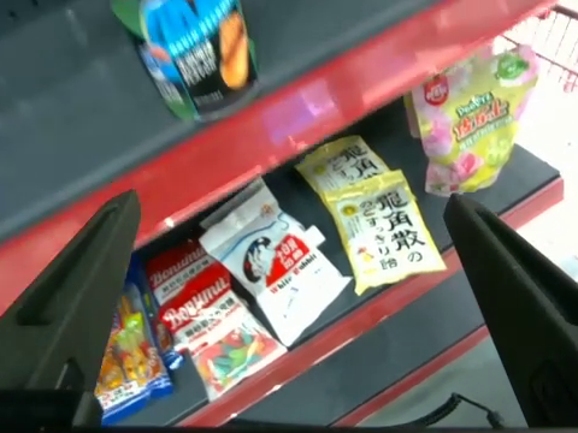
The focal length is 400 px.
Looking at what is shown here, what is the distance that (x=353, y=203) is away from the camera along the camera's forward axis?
0.653 metres

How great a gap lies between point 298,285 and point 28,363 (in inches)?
20.57

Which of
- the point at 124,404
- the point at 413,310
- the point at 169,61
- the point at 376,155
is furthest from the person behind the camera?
the point at 413,310

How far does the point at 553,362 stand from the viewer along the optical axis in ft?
0.270

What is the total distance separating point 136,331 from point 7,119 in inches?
15.31

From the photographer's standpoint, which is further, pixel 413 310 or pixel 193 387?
pixel 413 310

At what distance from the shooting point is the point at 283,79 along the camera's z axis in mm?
237

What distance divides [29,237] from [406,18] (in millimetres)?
260

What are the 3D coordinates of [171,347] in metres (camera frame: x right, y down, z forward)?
(-0.177, 0.197, 0.580)

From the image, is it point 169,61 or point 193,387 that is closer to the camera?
point 169,61

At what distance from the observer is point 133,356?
1.848 feet

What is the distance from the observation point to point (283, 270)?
0.590 meters

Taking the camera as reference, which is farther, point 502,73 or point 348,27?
point 502,73

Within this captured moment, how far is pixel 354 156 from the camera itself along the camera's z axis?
0.711 m

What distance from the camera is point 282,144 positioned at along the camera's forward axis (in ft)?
0.811

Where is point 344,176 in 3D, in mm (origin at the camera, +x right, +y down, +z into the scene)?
(96, -69, 691)

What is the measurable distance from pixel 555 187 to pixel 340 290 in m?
0.382

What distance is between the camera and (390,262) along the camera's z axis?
581mm

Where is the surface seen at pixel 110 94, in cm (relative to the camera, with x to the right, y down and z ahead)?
(-12.7, -8.7, 27.4)

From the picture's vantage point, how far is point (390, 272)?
1.883 feet

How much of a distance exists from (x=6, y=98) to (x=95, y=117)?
4.57 inches

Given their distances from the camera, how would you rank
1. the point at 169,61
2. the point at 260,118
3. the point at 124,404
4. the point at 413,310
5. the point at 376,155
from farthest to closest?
the point at 413,310
the point at 376,155
the point at 124,404
the point at 260,118
the point at 169,61

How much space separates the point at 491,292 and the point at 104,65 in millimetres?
312
